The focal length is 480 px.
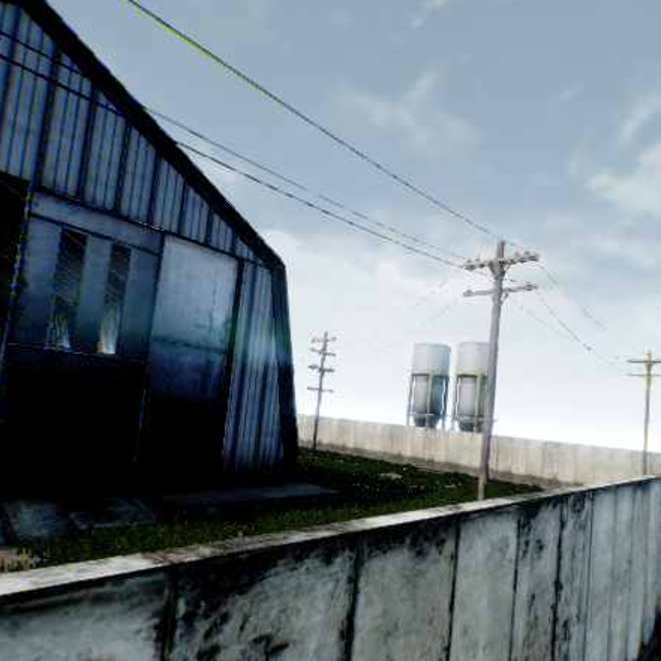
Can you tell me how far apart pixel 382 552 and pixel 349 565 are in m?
0.32

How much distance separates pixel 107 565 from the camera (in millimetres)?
2050

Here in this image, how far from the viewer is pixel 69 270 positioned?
38715mm

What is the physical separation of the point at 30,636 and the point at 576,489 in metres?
6.14

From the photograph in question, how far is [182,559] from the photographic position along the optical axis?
7.15 feet

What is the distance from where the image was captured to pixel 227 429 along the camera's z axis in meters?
22.5

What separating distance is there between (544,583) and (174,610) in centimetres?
454

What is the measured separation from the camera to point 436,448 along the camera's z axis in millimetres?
41056

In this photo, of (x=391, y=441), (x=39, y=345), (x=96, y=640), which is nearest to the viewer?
(x=96, y=640)

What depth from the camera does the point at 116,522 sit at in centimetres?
1596

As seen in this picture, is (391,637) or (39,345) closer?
(391,637)

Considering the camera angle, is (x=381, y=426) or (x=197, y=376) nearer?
(x=197, y=376)

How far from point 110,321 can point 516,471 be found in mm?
34584

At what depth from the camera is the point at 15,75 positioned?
18071 mm

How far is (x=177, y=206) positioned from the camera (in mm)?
21639

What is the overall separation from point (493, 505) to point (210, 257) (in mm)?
20073

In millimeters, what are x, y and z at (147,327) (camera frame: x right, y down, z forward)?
(-7192, 33, 20194)

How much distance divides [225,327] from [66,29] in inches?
466

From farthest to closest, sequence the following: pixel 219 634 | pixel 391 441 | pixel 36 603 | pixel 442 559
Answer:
pixel 391 441, pixel 442 559, pixel 219 634, pixel 36 603

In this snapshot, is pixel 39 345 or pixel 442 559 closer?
pixel 442 559

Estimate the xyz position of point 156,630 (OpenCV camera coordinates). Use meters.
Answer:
(-0.75, 1.31, 2.05)

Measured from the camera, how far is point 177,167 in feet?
71.4

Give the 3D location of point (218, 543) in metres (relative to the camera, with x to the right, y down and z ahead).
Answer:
(-0.58, 1.12, 2.47)
